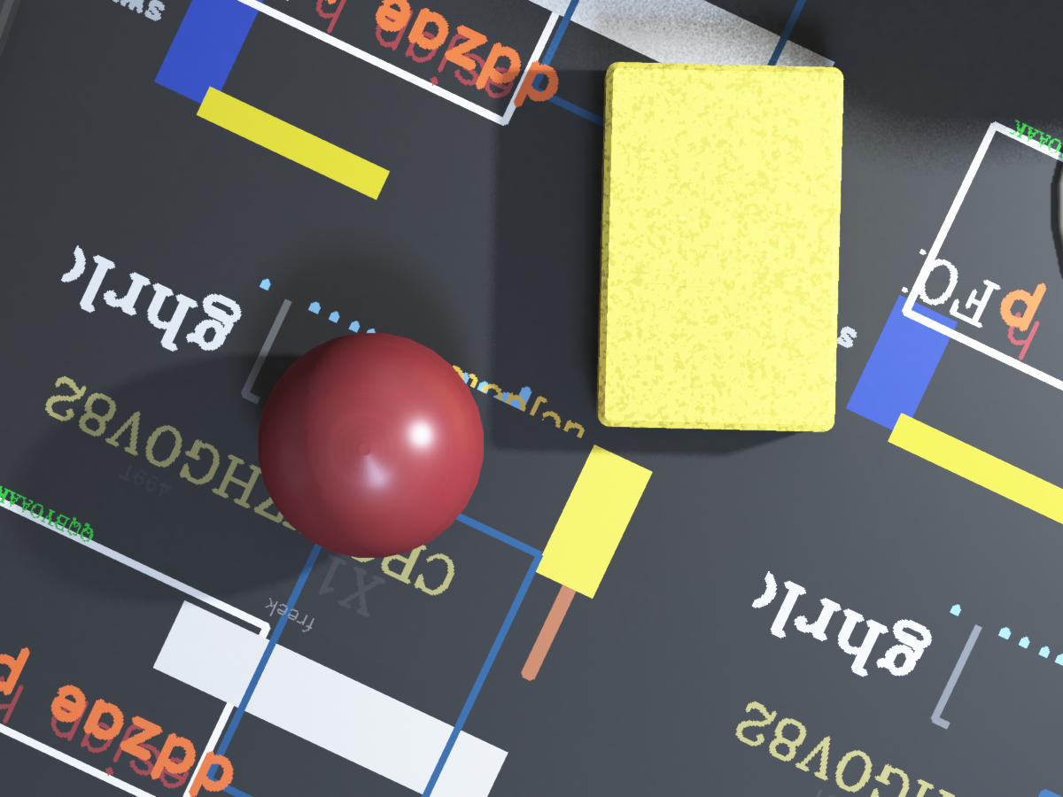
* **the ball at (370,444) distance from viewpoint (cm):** 83.4
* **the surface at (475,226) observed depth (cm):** 90.0
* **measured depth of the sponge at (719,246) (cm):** 87.0
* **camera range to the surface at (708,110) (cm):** 86.9
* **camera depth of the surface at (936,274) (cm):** 90.0
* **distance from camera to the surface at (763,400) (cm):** 87.1
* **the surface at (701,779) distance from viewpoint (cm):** 90.4
